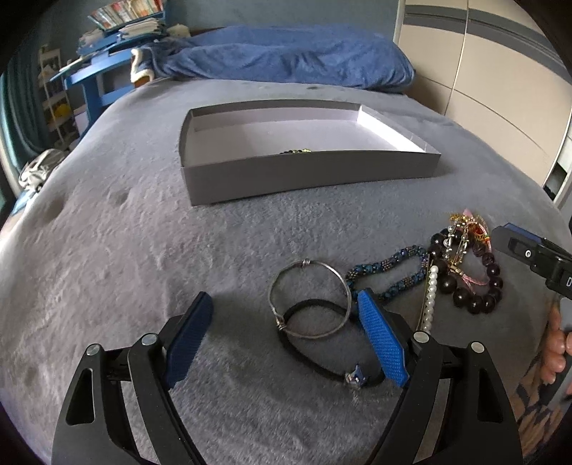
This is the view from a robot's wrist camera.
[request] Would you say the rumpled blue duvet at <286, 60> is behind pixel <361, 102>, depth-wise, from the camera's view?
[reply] Yep.
